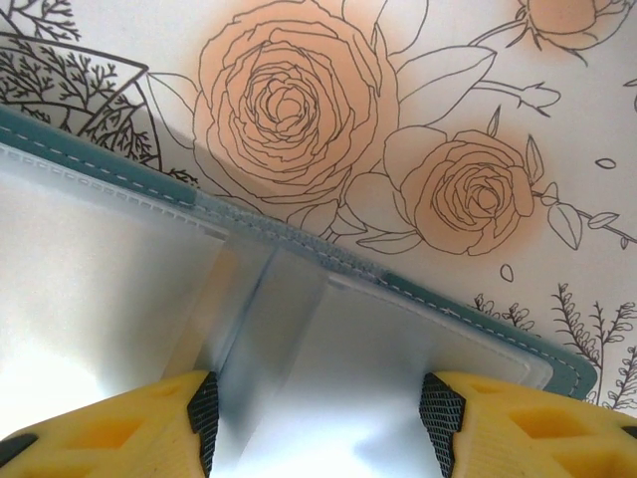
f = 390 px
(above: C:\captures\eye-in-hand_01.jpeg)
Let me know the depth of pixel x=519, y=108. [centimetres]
About 7.7 centimetres.
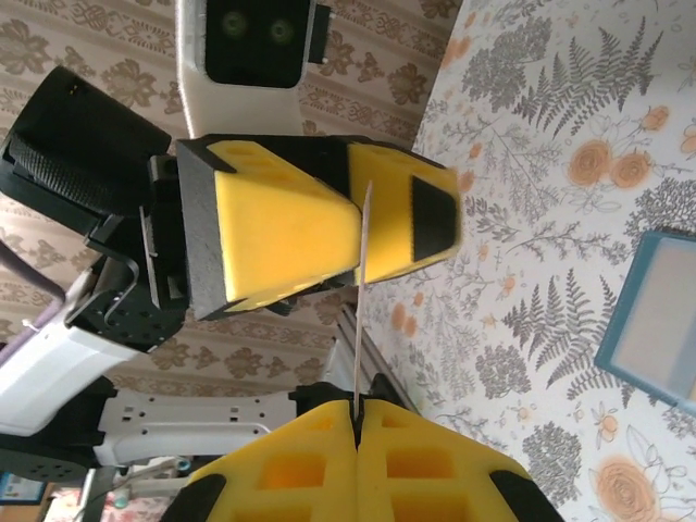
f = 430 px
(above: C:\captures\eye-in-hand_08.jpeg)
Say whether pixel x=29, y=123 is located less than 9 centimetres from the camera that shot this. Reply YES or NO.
NO.
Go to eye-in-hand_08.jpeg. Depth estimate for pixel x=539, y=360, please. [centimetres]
About 36.5 centimetres.
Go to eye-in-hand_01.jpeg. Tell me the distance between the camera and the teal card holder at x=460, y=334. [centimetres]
About 8.5 centimetres.
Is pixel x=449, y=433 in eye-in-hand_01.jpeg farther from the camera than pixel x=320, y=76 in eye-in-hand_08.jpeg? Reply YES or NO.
NO.
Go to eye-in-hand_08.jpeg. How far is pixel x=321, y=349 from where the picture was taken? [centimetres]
About 83.7 centimetres.
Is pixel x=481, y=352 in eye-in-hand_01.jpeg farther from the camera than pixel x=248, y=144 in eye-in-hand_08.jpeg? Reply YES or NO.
NO.
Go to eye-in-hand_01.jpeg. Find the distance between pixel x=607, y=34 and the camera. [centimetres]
About 7.2 centimetres.
